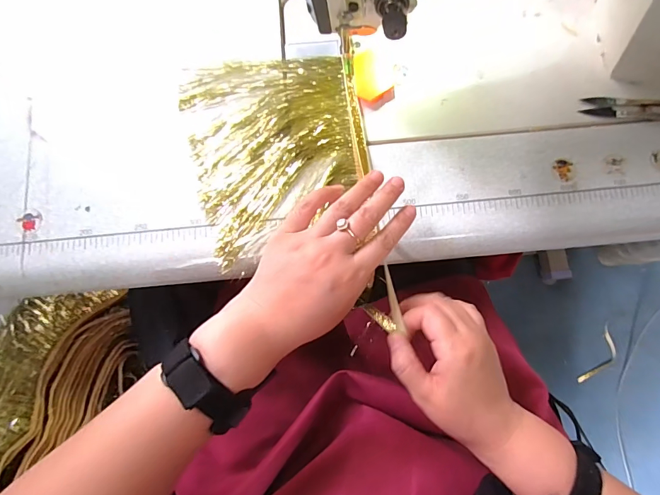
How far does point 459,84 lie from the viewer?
0.379 metres

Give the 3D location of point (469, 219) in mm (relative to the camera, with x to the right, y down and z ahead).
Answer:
(132, -26, 348)

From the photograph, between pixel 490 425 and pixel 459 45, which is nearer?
pixel 490 425

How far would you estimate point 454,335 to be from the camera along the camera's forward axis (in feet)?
0.941

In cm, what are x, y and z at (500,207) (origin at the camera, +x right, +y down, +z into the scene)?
(16.2, -3.8, 34.8)

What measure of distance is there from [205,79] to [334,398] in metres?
0.375

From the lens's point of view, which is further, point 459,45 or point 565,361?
point 565,361

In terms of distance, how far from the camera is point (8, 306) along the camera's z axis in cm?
61.7

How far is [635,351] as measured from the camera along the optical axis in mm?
910

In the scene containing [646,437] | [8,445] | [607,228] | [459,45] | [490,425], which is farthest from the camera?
[646,437]

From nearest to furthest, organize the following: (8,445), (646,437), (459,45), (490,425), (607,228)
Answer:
1. (490,425)
2. (607,228)
3. (459,45)
4. (8,445)
5. (646,437)

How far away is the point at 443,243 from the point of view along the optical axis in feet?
1.161

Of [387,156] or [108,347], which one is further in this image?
[108,347]

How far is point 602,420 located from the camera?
89.3 cm

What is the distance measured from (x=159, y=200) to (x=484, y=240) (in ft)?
1.011

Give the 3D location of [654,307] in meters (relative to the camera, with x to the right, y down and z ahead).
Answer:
(0.858, 0.158, 0.923)

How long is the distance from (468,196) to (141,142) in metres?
0.320

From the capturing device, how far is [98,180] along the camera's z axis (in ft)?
1.289

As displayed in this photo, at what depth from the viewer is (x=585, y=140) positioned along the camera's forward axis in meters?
0.350

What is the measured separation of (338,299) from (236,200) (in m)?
0.152

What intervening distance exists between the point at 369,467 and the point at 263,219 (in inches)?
9.83

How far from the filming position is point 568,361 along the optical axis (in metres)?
0.940

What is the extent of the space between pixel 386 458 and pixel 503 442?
124mm
